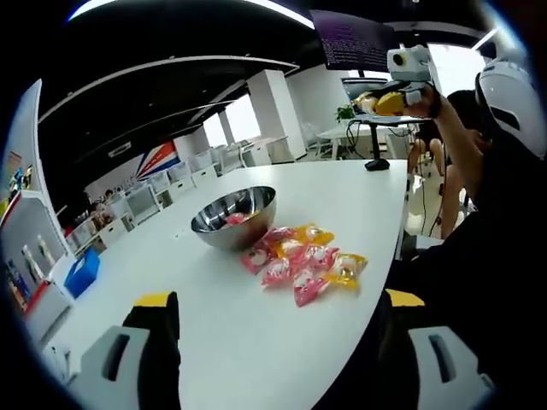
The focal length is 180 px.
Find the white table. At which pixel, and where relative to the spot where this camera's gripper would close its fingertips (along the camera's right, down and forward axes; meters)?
(256,342), offset (-0.027, 0.120, 0.057)

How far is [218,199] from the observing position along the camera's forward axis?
0.443 m

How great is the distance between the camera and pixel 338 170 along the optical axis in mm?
670

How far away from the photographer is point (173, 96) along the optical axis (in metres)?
3.076

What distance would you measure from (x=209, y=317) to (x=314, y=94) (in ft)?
16.919

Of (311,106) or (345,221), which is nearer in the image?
(345,221)

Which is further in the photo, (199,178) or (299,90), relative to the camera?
(299,90)

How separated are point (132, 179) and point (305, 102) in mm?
7690

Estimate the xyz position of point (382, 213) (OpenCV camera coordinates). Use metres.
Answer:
(0.222, 0.013, 0.346)

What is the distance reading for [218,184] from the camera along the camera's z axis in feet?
3.489

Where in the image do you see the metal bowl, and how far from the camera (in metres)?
(233, 216), 0.408 metres

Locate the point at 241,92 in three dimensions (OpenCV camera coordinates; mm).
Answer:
(-1222, -3663, 4774)

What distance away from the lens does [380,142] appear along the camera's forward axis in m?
3.526

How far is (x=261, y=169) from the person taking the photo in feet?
3.490

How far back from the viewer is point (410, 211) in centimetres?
145.0

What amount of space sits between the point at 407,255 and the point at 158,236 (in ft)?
2.740

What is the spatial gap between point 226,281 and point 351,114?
2.808 meters

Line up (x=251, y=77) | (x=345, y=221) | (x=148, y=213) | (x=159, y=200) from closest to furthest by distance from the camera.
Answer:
(x=345, y=221)
(x=148, y=213)
(x=159, y=200)
(x=251, y=77)

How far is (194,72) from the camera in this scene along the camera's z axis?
8.195ft
